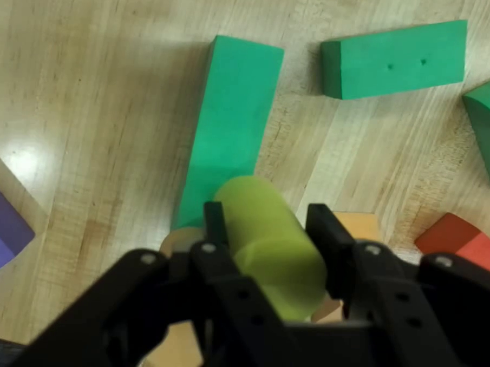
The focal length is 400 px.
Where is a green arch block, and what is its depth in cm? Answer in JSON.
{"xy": [229, 113], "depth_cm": 21.5}
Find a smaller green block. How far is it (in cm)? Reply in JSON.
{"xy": [400, 60], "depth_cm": 24.4}
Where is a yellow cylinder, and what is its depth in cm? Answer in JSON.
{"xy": [263, 228], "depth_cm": 14.8}
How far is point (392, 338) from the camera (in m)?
0.08
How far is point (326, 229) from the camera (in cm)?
14.7
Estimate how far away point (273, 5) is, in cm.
27.0
